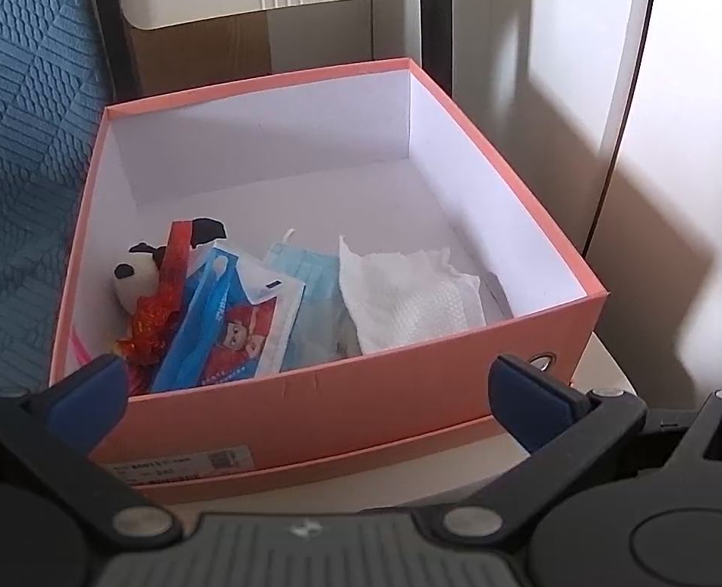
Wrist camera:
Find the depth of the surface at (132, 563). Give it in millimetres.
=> I'd estimate 51 mm.
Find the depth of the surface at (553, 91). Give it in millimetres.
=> I'd estimate 542 mm.
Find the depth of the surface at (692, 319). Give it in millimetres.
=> I'd estimate 405 mm.
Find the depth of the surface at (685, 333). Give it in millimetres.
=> I'd estimate 418 mm.
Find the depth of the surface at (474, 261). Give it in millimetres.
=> I'd estimate 471 mm.
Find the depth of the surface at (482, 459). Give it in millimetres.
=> I'd estimate 347 mm.
